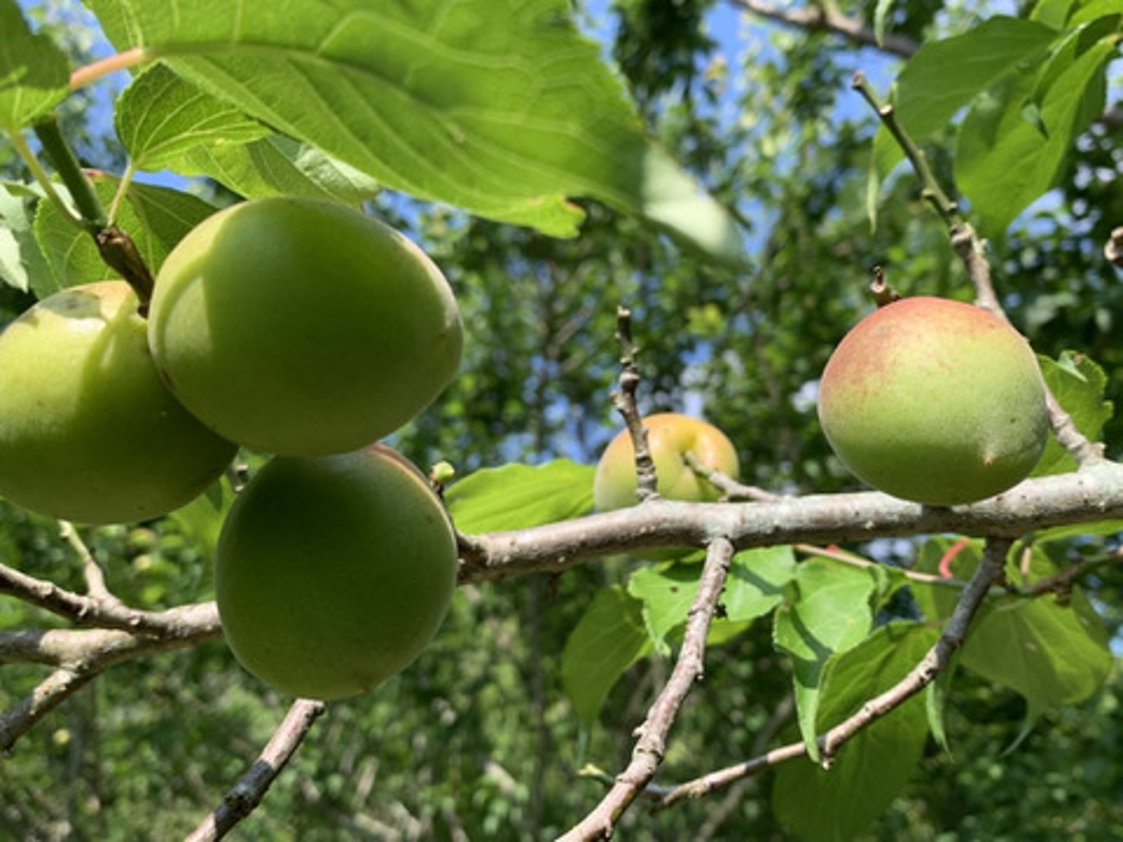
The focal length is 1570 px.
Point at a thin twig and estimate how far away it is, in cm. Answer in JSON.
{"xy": [885, 698], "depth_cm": 30.4}
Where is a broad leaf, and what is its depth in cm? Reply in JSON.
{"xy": [822, 630], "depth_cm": 33.8}
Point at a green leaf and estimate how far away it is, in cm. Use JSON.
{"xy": [1028, 143], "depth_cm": 39.3}
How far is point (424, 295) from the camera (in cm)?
22.5
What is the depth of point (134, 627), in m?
0.281
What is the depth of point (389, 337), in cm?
22.0
